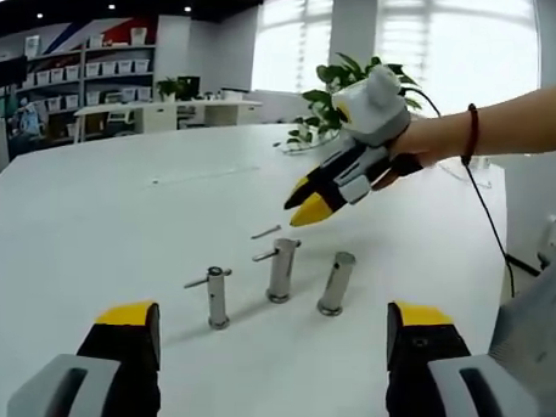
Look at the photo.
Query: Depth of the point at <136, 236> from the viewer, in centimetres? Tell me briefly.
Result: The distance from the camera to the point at <136, 236> is 31.2 cm.
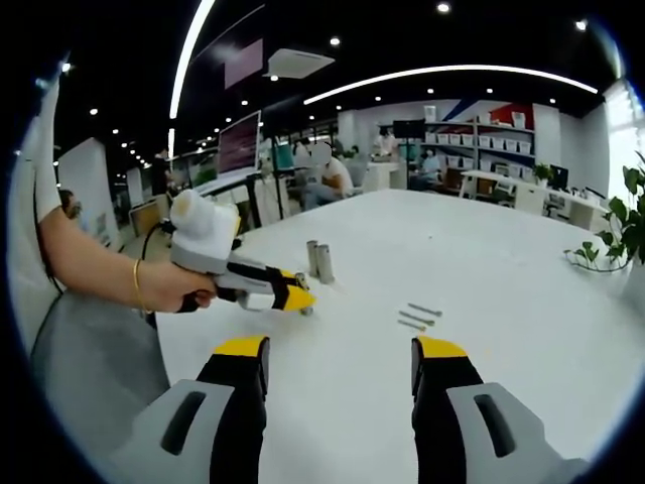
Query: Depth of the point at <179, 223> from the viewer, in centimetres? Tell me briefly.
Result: The distance from the camera to the point at <179, 223> is 15.9 cm.
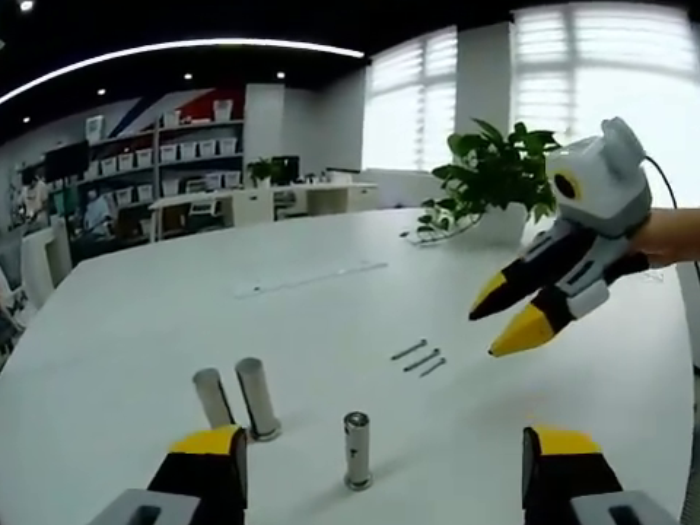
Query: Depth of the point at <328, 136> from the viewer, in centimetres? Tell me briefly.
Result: The distance from the camera to the point at <328, 136> is 528.3 cm.
